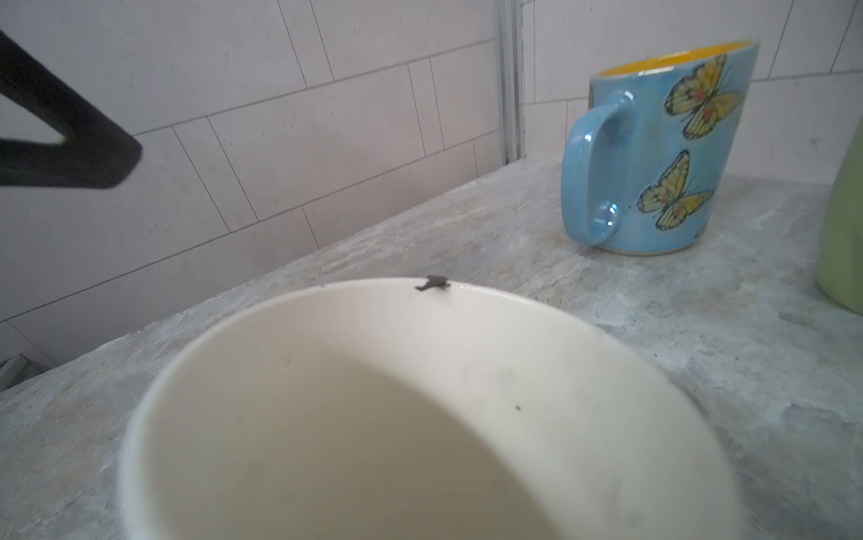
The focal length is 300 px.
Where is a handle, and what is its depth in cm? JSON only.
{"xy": [600, 209], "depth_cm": 22.2}
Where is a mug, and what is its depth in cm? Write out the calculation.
Pixel: (651, 137)
Endpoints: (580, 117), (727, 159)
Span in pixels = sqrt((727 - 580)**2 + (159 - 117)**2) = 153 px
Actual span ~ 10.2 cm
Distance = focal length * actual span / span in pixels = 300 * 10.2 / 153 = 20.0 cm
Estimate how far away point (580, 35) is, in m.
0.397
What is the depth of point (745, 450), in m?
0.120
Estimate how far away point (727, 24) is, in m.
0.292
